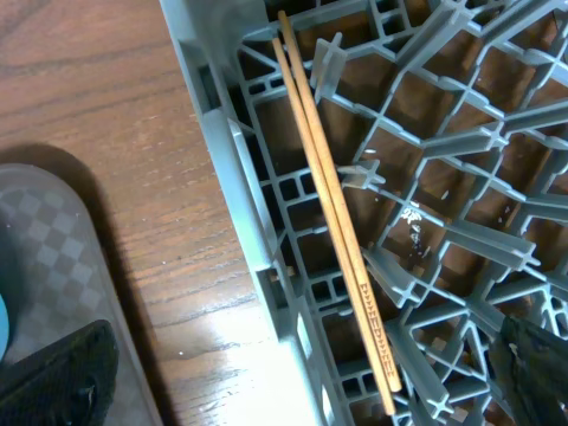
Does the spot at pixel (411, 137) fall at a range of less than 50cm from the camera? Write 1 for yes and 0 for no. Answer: 1
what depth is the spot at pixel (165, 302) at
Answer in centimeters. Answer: 26.3
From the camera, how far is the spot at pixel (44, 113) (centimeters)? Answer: 25.4
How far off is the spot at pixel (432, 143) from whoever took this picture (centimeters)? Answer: 21.0
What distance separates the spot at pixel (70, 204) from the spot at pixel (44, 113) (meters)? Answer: 0.062
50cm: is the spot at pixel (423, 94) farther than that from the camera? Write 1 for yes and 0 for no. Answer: 0
